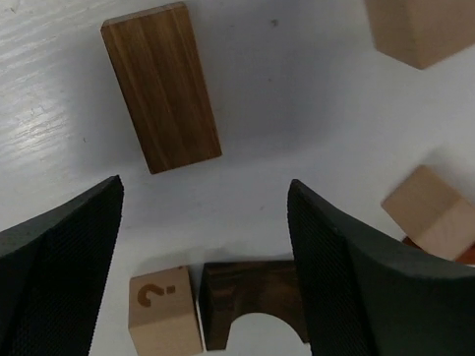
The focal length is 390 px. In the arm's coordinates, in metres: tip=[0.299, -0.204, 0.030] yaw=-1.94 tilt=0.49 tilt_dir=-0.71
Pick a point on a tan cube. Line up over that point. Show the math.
Tan cube: at (163, 325)
Going straight down, the gripper lands at: (195, 158)
Offset right in the image ≈ -0.019 m
Offset up in the image ≈ -0.068 m
Image right, in the arm's axes = (cos(yaw), sin(yaw)) = (cos(-1.94), sin(-1.94)) = (-0.361, -0.933)
Image up, in the arm's axes = (-sin(yaw), cos(yaw)) = (0.933, -0.361)
Move = offset right × image right + offset up × image up = -0.019 × (-0.361, -0.933) + (-0.068) × (0.933, -0.361) = (-0.057, 0.042) m
Target = tip + move = (0.299, -0.204) + (-0.057, 0.042) = (0.242, -0.162) m
Length of the move = √((-0.057)² + 0.042²) = 0.071 m
Lined up already (within 0.02 m)? 0.071 ≥ 0.02, so no
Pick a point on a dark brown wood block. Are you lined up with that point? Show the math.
Dark brown wood block: at (150, 44)
Going straight down, the gripper lands at: (195, 158)
Offset right in the image ≈ -0.016 m
Offset up in the image ≈ 0.053 m
Image right, in the arm's axes = (cos(yaw), sin(yaw)) = (cos(-1.94), sin(-1.94)) = (-0.361, -0.933)
Image up, in the arm's axes = (-sin(yaw), cos(yaw)) = (0.933, -0.361)
Move = offset right × image right + offset up × image up = -0.016 × (-0.361, -0.933) + 0.053 × (0.933, -0.361) = (0.055, -0.004) m
Target = tip + move = (0.299, -0.204) + (0.055, -0.004) = (0.354, -0.208) m
Length of the move = √(0.055² + (-0.004)²) = 0.055 m
Lined up (within 0.02 m)? 0.055 ≥ 0.02, so no
